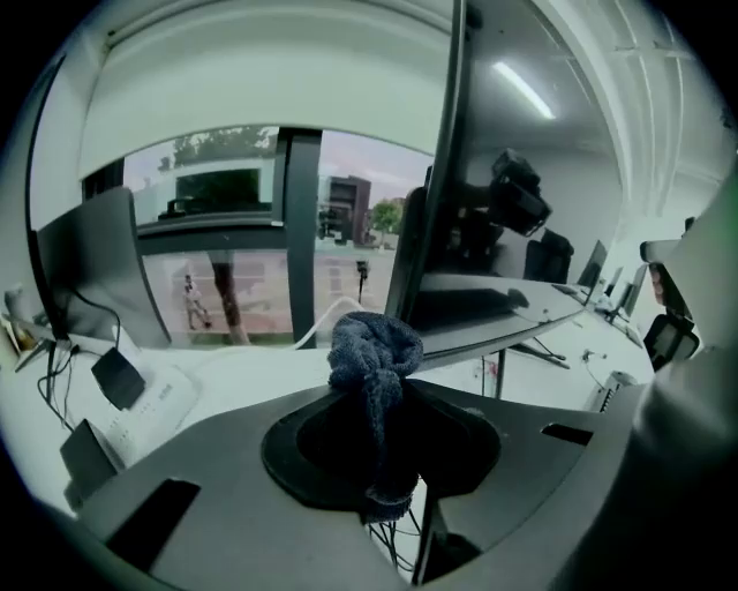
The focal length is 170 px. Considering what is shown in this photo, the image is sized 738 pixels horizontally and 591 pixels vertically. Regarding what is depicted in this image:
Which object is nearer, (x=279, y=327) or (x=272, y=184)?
(x=272, y=184)

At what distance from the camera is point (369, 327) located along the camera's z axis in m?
0.11

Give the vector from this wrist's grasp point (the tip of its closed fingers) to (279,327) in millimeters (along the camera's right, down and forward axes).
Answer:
(-356, 67, 478)

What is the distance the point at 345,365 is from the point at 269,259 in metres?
0.52

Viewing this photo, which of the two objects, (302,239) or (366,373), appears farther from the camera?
(302,239)

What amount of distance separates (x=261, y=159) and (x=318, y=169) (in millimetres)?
166

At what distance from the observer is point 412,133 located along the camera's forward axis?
0.39 meters

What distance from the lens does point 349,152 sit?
401 mm

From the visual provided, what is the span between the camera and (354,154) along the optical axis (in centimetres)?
40.6

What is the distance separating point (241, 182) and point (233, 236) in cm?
15.7

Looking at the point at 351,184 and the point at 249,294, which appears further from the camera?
the point at 249,294

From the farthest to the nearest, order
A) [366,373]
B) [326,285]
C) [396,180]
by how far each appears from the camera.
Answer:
1. [326,285]
2. [396,180]
3. [366,373]

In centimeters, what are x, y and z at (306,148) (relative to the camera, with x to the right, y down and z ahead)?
(-17.9, -38.3, 36.1)

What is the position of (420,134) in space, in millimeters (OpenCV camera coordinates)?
(132, -463, 391)

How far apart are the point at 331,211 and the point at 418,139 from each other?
337mm

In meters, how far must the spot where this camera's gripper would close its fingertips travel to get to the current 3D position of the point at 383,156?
0.55

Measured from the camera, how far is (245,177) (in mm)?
365

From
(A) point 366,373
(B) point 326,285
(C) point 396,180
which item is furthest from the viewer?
(B) point 326,285

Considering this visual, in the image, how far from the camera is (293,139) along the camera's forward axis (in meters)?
0.34

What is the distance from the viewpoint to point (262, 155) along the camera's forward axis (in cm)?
34.5

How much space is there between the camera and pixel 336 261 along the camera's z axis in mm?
545

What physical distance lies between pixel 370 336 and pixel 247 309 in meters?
0.61

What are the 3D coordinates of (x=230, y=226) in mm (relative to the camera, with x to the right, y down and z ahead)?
(-428, -200, 411)

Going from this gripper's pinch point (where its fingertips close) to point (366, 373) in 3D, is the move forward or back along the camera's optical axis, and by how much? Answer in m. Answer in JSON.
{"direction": "back", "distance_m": 0.023}

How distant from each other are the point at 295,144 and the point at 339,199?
192 millimetres

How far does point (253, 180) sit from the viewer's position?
0.38 metres

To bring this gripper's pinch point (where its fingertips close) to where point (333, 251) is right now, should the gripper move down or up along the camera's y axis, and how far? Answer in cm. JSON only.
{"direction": "up", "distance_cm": 18.9}
